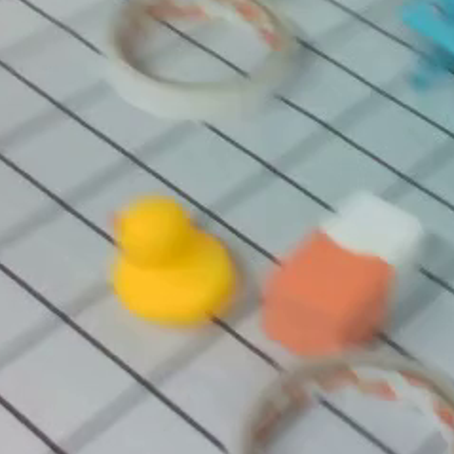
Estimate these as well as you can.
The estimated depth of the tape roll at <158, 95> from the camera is 52.2 cm.
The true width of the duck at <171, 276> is 4.4 cm.
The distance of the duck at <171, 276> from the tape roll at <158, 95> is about 12.0 cm.
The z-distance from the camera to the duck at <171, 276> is 43.1 cm.
